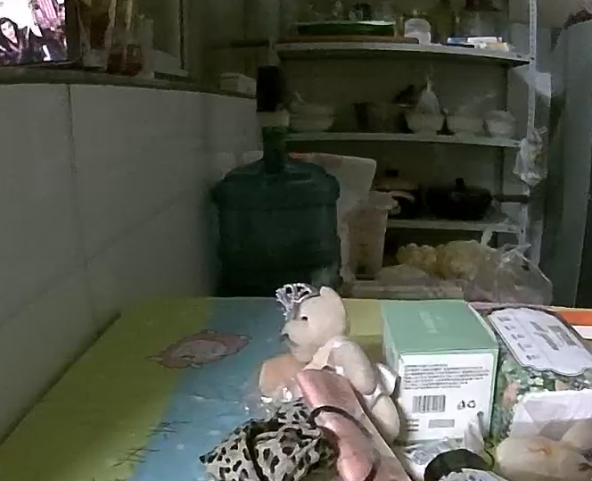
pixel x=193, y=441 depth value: 35 cm.
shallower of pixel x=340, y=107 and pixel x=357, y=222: Pixel x=357, y=222.
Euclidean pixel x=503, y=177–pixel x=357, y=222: 101 cm.
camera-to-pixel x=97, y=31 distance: 57 cm.
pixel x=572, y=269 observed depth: 198 cm.
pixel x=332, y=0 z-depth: 224 cm.
